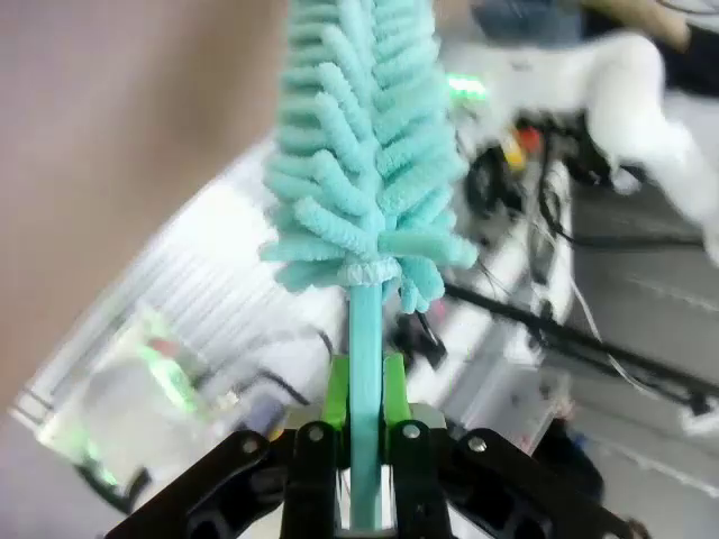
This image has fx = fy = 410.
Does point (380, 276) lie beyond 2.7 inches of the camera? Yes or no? Yes
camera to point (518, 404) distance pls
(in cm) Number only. 89.7
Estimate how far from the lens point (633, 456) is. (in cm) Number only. 184.6
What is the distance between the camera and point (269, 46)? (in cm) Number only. 33.1
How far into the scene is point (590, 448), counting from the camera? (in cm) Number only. 200.4
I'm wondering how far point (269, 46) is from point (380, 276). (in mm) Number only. 317
